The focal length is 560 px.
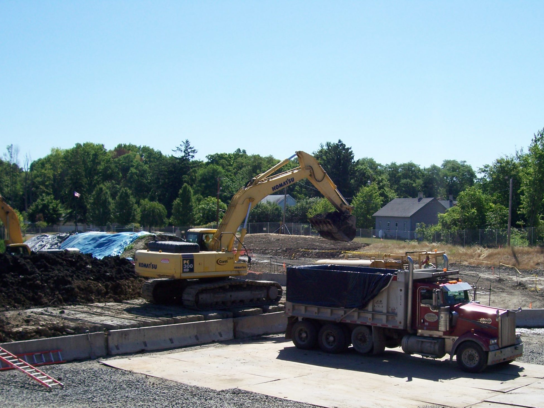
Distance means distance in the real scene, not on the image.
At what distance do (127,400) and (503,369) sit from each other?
8668 millimetres

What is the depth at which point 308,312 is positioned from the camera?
15406mm

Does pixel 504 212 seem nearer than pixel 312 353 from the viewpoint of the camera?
No

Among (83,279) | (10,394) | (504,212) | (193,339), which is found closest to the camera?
(10,394)

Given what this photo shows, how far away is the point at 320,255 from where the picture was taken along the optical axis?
46.2 m

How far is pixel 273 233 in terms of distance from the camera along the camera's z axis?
59.8m

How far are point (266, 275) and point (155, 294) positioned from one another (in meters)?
10.3

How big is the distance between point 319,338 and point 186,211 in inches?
2084

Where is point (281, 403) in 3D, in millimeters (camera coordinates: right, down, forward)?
(170, 3577, 10100)

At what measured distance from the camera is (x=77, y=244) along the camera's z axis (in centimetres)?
3858

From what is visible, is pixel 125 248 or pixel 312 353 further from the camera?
pixel 125 248

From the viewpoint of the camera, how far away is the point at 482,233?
1853 inches

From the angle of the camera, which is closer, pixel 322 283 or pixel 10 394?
pixel 10 394

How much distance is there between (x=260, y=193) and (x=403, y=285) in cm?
822

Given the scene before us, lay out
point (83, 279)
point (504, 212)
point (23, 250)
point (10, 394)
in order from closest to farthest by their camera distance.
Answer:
point (10, 394) → point (83, 279) → point (23, 250) → point (504, 212)

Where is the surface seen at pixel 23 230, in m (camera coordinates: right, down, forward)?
(-25.85, 2.78, 58.68)

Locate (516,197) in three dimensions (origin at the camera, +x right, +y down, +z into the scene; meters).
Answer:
(24.93, -0.71, 57.27)

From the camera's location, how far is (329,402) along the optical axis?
33.7ft

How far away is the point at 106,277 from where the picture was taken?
22508mm

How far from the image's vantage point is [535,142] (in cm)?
4962

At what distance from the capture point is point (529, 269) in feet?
127

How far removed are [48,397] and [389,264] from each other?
8.94 metres

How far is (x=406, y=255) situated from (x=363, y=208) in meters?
63.7
